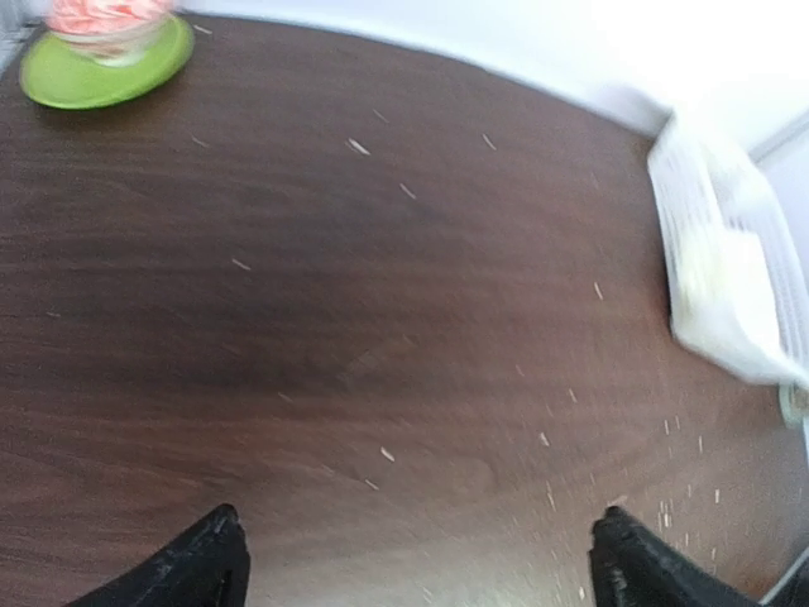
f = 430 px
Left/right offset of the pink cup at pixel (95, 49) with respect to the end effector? left by 253 mm
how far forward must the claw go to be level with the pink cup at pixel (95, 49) 222 mm
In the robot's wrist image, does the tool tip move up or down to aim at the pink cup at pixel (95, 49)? up
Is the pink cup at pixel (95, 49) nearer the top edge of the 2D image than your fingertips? yes
